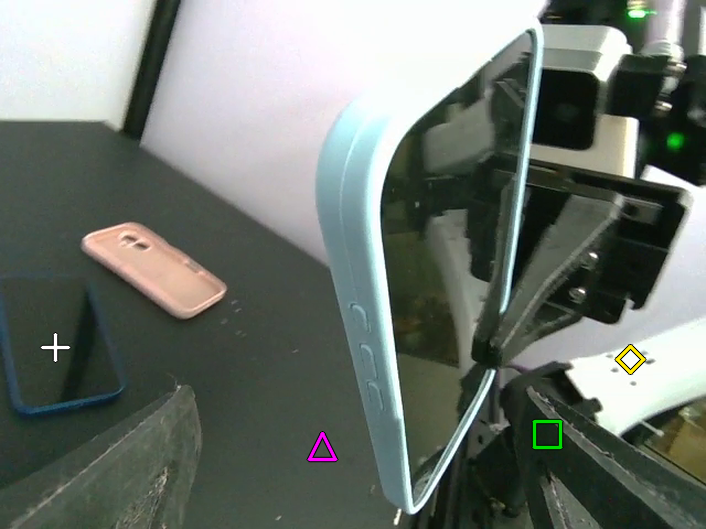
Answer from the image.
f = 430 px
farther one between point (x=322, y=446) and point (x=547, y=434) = point (x=322, y=446)
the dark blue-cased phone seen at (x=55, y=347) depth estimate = 34.9 centimetres
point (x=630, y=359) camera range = 39.9 centimetres
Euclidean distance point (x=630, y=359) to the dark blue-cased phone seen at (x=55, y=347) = 50.2 centimetres
